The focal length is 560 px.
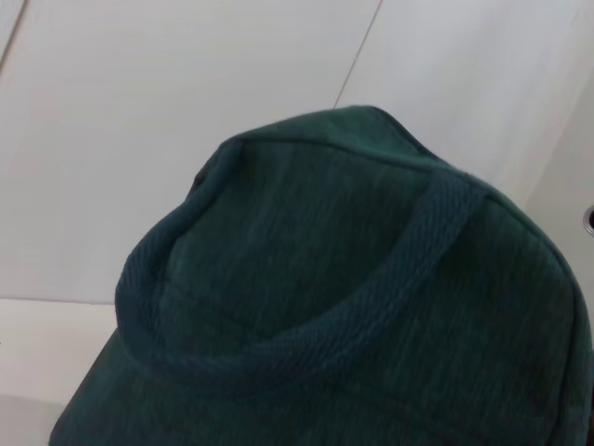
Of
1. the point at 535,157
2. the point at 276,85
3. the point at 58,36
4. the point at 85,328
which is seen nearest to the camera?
the point at 58,36

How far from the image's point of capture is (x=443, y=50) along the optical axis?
840 mm

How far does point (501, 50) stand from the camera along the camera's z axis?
1012 mm

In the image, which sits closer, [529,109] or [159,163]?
[159,163]

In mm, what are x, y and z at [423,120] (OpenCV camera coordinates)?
(206, -164, 880)

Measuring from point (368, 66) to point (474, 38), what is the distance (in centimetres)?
30.2

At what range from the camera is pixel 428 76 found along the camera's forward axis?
32.87 inches

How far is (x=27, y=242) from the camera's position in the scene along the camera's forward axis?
436mm

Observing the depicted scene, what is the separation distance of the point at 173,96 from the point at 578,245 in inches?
55.97

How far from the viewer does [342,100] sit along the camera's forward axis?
2.261 feet

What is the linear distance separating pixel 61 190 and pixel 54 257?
0.059m

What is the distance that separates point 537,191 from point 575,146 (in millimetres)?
160

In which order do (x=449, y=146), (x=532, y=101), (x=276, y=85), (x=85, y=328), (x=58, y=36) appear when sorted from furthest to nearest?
(x=532, y=101), (x=449, y=146), (x=276, y=85), (x=85, y=328), (x=58, y=36)

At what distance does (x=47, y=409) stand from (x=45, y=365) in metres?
0.054

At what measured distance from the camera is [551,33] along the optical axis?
3.886 ft

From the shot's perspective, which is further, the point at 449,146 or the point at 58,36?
the point at 449,146

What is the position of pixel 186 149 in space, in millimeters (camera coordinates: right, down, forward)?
(-97, -71, 523)

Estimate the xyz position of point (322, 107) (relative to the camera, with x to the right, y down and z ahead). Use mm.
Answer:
(37, -139, 662)

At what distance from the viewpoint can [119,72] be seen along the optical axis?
0.440 meters

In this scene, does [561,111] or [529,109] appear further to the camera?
[561,111]

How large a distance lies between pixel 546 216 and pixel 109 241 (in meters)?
1.427

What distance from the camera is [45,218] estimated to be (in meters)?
0.440

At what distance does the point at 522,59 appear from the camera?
3.648ft
